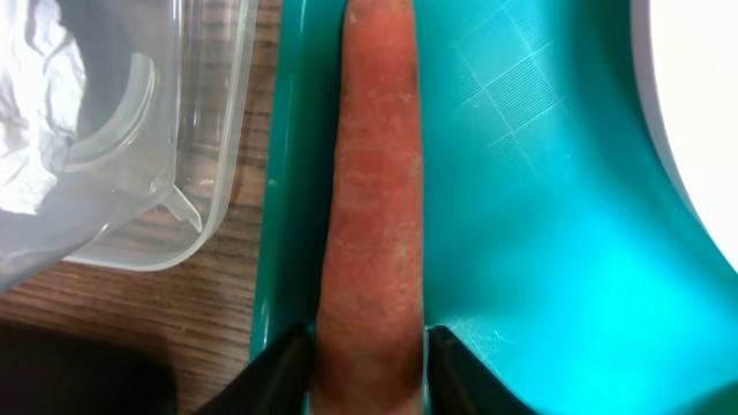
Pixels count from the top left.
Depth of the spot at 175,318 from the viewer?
Roughly 114 mm.
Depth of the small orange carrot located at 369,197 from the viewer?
Roughly 79 mm.
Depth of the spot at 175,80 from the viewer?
Roughly 91 mm.
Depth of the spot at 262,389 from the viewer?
Roughly 62 mm.
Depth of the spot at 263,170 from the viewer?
Roughly 99 mm.
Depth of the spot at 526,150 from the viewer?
Roughly 91 mm.
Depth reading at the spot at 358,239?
Roughly 80 mm.
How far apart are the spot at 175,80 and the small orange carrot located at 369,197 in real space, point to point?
Roughly 57 mm.
